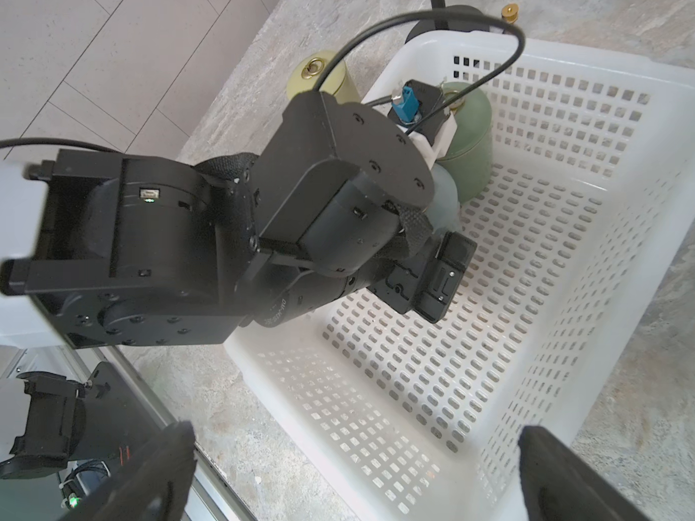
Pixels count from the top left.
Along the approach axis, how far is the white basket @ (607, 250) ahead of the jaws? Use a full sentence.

The white basket @ (607, 250) lies ahead of the gripper tips, along the gripper axis, by 18.1cm.

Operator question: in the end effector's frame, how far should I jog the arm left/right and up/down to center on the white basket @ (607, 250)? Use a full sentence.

Aligning the claw with the white basket @ (607, 250) in the end effector's frame takes 20.1cm right and 3.9cm down.

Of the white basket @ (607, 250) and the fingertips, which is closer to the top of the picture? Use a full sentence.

The white basket @ (607, 250) is closer to the top edge than the fingertips.

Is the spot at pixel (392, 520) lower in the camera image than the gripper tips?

Yes.

